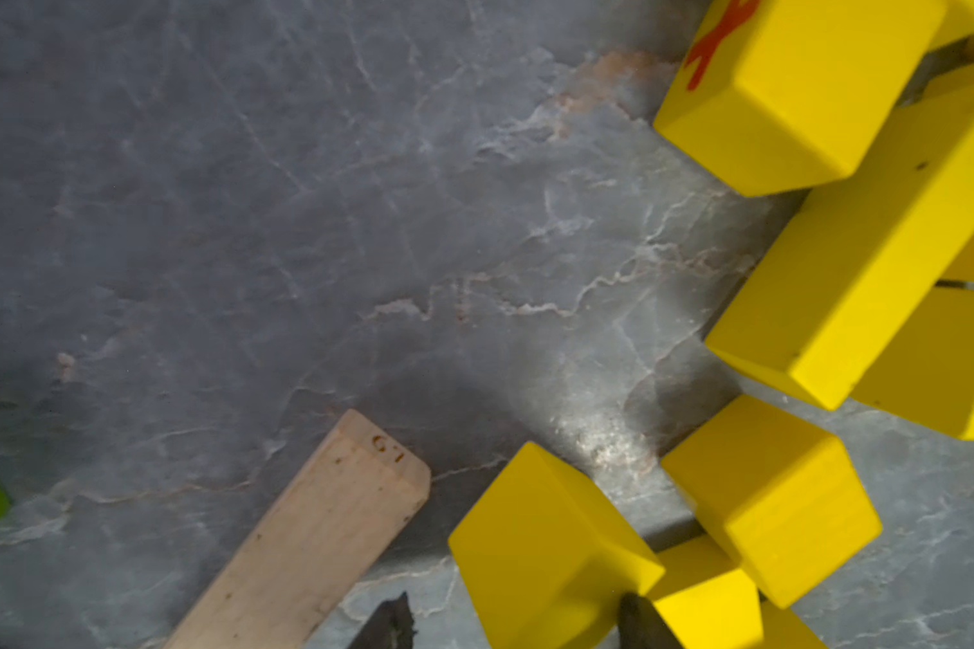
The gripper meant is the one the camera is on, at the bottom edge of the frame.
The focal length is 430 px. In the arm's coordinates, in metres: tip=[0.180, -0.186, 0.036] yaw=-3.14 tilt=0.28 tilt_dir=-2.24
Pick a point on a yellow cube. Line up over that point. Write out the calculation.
Yellow cube: at (549, 559)
Going straight down, the gripper lands at: (503, 625)
Offset right in the image ≈ 0.008 m
Offset up in the image ≈ 0.020 m
Image right, in the arm's axes = (cos(yaw), sin(yaw)) = (cos(-3.14), sin(-3.14)) = (-1.000, -0.002)
Image up, in the arm's axes = (-sin(yaw), cos(yaw)) = (0.002, -1.000)
Move = offset right × image right + offset up × image up = 0.008 × (-1.000, -0.002) + 0.020 × (0.002, -1.000) = (-0.008, -0.020) m
New position = tip + move = (0.180, -0.186) + (-0.008, -0.020) = (0.172, -0.206) m
Distance to move = √((-0.008)² + (-0.020)²) = 0.022 m
Already lined up (within 0.02 m)? 0.022 ≥ 0.02, so no
